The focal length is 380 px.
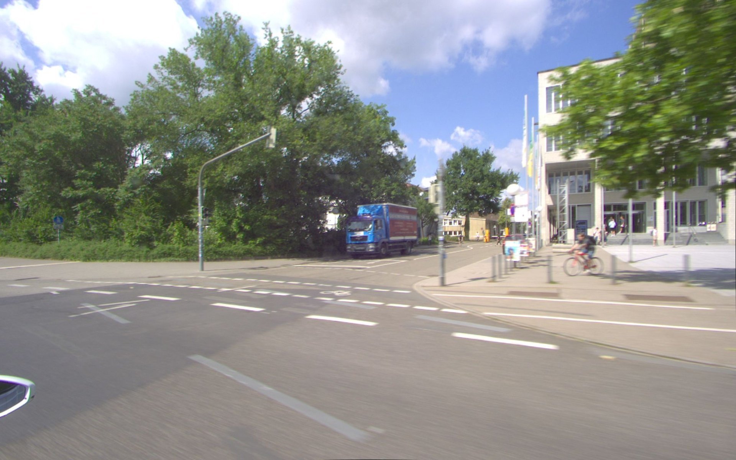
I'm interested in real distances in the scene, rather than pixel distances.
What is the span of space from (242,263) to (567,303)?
18786 mm

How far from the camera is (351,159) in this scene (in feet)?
116

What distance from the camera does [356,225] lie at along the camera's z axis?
2789 cm

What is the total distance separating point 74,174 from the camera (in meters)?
30.5

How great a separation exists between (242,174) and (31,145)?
14478mm

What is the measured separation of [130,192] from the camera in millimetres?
25464

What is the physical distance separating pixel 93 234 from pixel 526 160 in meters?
30.0

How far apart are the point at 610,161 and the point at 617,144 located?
0.82m

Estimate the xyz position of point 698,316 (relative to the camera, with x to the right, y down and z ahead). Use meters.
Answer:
(6.31, 1.45, 7.20)

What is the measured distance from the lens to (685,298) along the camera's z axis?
8.58 m

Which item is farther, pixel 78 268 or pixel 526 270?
pixel 78 268

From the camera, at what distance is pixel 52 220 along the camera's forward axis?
31560 mm

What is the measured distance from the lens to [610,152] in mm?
10019

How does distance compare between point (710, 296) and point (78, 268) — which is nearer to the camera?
point (710, 296)

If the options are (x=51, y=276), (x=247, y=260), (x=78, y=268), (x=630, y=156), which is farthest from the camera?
(x=247, y=260)

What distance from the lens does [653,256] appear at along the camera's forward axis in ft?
84.5

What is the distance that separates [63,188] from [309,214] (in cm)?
2008

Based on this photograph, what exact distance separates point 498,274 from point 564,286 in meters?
4.63

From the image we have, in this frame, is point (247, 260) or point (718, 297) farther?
point (247, 260)

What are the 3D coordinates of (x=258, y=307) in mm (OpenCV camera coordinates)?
(-2450, 1504, 8402)

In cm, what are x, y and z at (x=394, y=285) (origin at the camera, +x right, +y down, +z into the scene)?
(86, 155, 1262)

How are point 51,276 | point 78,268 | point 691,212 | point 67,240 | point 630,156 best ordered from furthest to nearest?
1. point 691,212
2. point 67,240
3. point 78,268
4. point 51,276
5. point 630,156

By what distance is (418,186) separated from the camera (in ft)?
172
